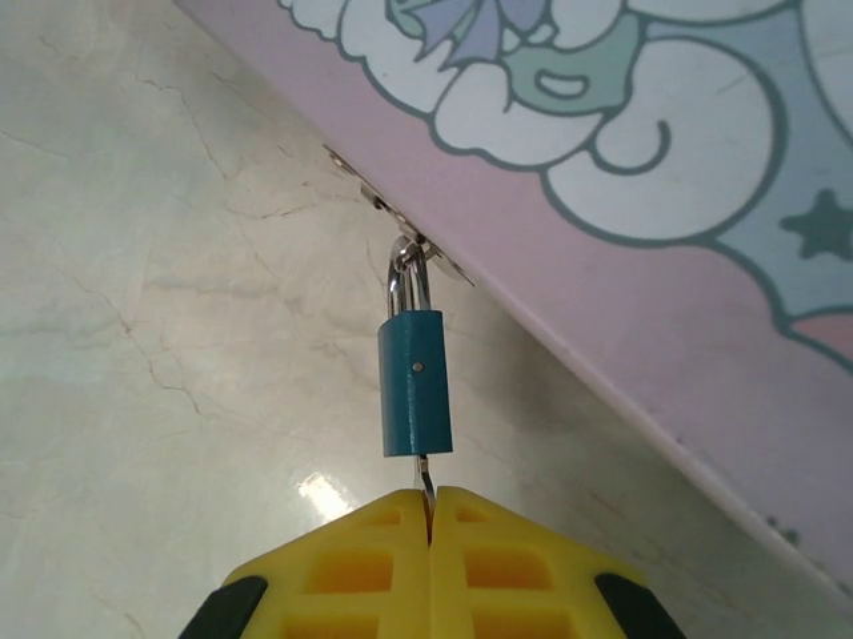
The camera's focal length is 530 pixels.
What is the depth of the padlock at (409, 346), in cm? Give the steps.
Actual size ≈ 1.2 cm
Edges: (378, 349), (445, 344)
Size in pixels = sqrt((445 - 378)^2 + (349 - 344)^2) = 67 px
Distance from the camera = focal length * actual size / size in pixels = 530 * 1.2 / 67 = 9.5 cm
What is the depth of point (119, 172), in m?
0.221
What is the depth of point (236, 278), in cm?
17.6
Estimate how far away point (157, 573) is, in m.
0.161
